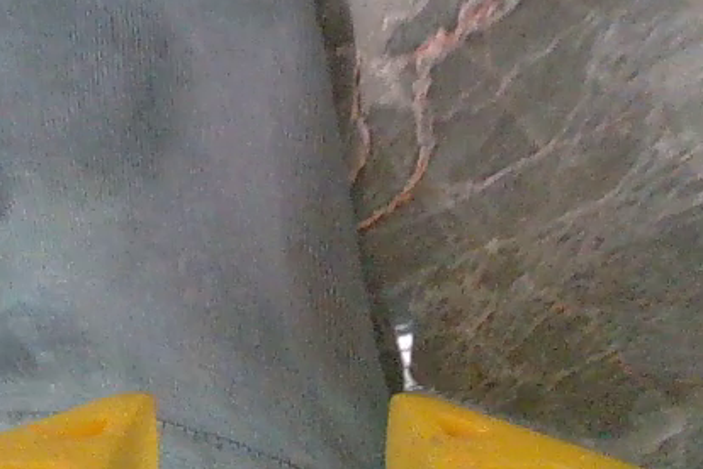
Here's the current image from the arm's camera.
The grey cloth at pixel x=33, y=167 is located 55 mm from the end effector's fingertips.
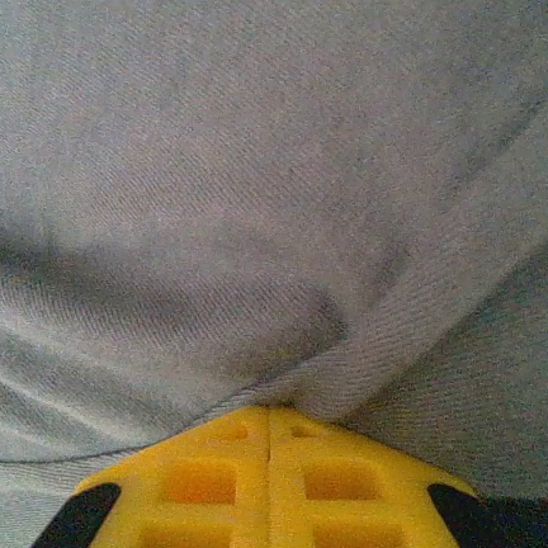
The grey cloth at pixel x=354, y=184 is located 49 mm from the end effector's fingertips.
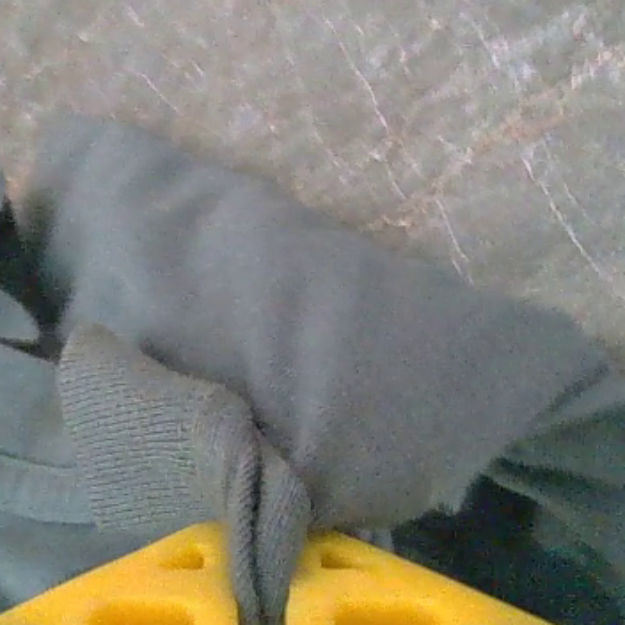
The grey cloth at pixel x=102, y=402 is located 39 mm from the end effector's fingertips.
